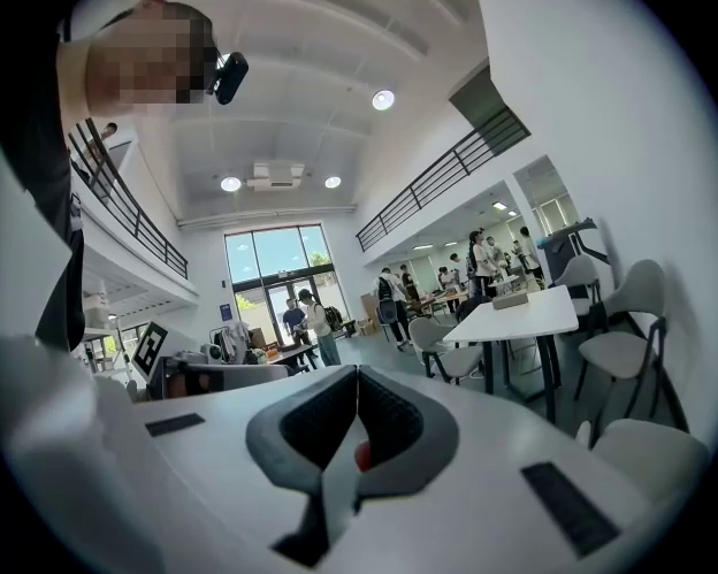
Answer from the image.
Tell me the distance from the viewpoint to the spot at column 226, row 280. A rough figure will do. 4.1 metres
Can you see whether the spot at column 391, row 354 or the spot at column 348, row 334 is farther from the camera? the spot at column 348, row 334
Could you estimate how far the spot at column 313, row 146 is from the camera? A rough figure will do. 3.8 metres
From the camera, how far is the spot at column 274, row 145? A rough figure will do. 3.4 metres
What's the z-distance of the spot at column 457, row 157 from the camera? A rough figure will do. 3.0 metres
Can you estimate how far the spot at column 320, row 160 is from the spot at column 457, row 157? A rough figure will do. 3.6 metres
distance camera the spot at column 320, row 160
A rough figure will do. 4.3 metres
